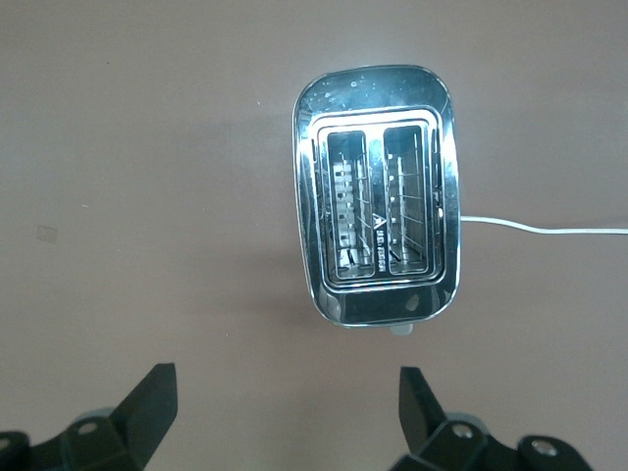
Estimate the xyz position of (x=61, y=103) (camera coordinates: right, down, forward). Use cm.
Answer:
(-35.9, -18.8, 52.9)

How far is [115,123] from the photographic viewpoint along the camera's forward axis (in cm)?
53.1

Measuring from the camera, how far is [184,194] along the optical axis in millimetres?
544

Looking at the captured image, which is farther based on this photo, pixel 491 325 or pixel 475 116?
pixel 491 325

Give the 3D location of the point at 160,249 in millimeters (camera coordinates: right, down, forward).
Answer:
(-229, 19, 556)

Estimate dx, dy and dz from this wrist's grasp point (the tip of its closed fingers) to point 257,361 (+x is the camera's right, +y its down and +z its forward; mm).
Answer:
(-79, 131, 415)

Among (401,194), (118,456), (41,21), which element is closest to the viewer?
(118,456)

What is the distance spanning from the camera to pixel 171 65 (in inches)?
20.47

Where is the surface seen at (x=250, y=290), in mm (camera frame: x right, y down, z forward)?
(-97, 80, 563)

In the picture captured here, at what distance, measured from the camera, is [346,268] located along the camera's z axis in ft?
1.284

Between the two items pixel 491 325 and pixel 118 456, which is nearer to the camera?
pixel 118 456

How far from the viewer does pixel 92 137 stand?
535 millimetres

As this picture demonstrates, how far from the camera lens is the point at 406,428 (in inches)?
5.34

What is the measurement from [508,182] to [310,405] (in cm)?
44.6

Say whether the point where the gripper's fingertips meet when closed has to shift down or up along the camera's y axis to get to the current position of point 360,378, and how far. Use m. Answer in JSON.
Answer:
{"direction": "down", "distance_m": 0.157}

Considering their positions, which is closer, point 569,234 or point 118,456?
point 118,456

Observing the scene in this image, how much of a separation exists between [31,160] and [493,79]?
66.0cm

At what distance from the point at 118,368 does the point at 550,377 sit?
0.667 m

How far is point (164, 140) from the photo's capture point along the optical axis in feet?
1.752

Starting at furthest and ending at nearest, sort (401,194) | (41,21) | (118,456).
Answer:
(41,21) > (401,194) > (118,456)

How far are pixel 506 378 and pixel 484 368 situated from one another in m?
0.039

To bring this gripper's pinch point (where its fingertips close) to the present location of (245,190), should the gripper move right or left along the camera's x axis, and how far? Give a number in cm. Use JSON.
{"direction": "left", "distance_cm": 9.0}

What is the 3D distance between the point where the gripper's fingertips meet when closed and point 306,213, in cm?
21.9

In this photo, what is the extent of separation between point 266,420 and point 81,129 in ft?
1.682

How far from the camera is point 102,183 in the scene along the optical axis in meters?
0.543

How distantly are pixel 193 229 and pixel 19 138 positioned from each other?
278mm

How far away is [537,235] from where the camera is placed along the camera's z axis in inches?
21.50
